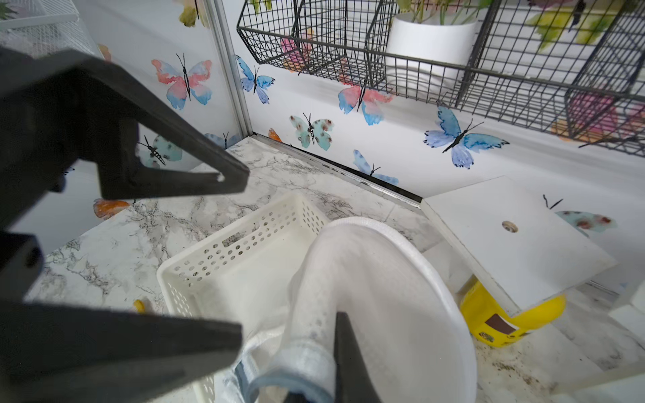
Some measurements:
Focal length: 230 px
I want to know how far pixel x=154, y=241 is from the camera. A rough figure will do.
Close to 18 inches.
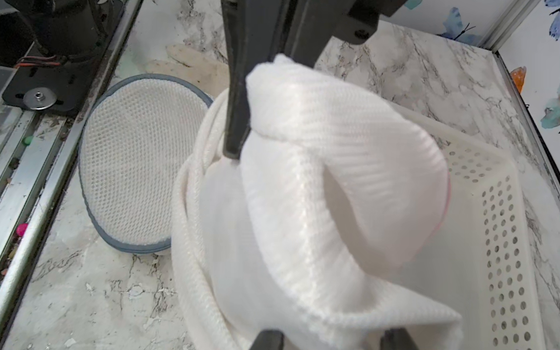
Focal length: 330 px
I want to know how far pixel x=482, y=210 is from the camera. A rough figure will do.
Close to 17 inches.
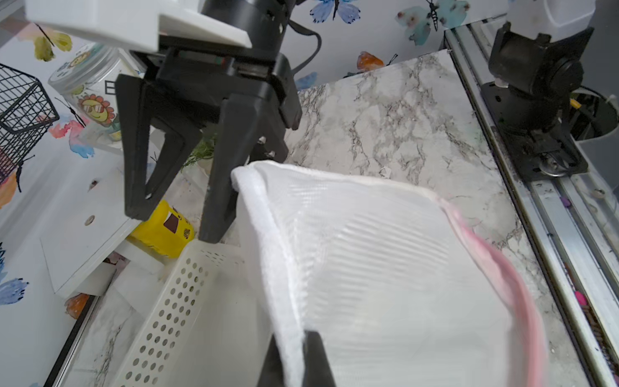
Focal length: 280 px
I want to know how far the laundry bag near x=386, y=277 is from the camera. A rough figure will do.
Close to 5 inches.
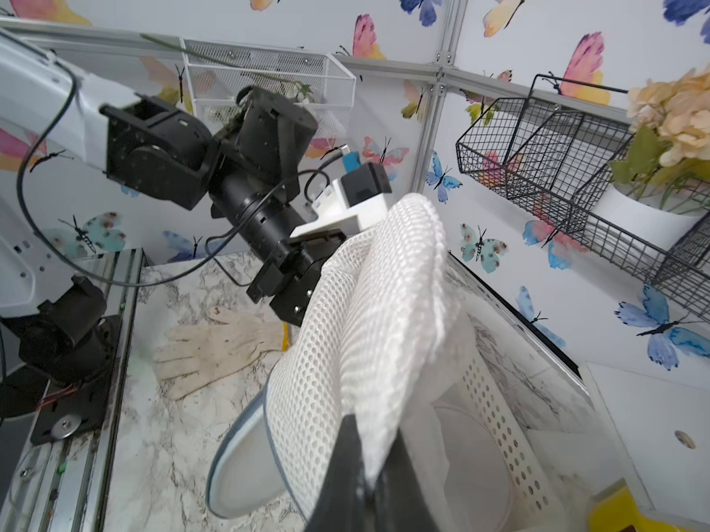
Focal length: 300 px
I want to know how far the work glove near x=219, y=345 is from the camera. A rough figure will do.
Close to 21 inches.
